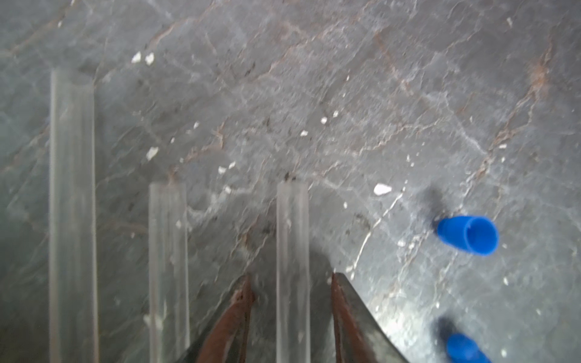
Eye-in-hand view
**how far away is the spot at (495, 273) from the camera in this shot
(in inches)**
4.0 inches.

**What's the distance from my viewpoint to the spot at (64, 138)? (in inches)**
4.2 inches.

**From this vantage point, how far off is the spot at (300, 162)? (in inches)**
4.3 inches.

**Find the depth of the spot at (77, 60). (in inches)**
4.4 inches.

**What's the distance from my viewpoint to the spot at (68, 11)? (in inches)**
4.6 inches.

**Estimate the camera's range to the spot at (167, 72). (in inches)**
4.5 inches.

